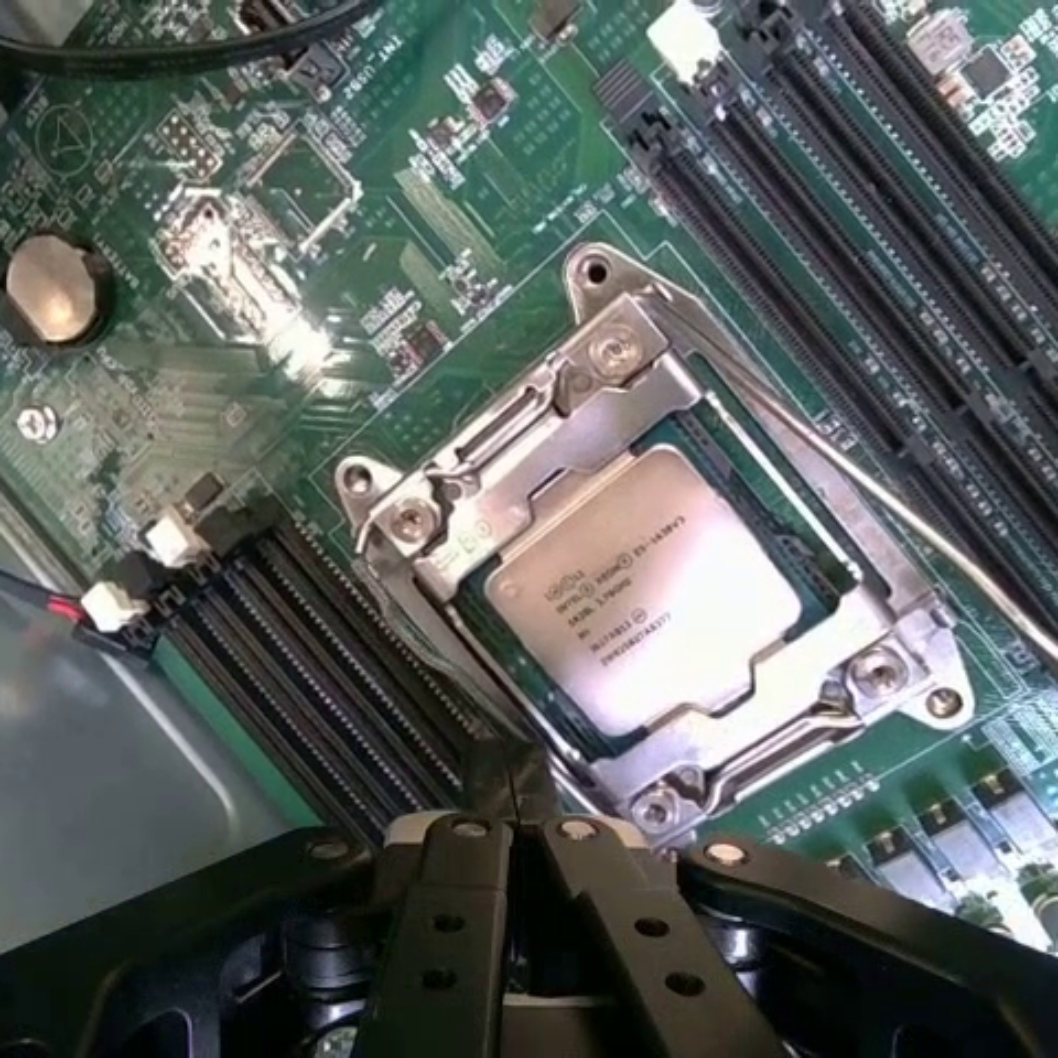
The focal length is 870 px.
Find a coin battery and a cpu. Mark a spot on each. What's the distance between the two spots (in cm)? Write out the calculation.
Coin battery: pixel (58, 285), depth ≈ 16.6 cm
Cpu: pixel (651, 587), depth ≈ 15.0 cm
Offset in the image plane ≈ 12.4 cm
Depth offset = 16.6 - 15.0 = 1.6 cm
Total distance = sqrt(offset in the image plane^2 + depth offset^2) = sqrt(12.4^2 + 1.6^2) = 12.5 cm
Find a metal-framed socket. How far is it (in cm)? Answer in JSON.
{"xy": [393, 519], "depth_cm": 15.9}
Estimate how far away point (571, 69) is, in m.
0.141
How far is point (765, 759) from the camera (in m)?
0.154
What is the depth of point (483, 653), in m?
0.163
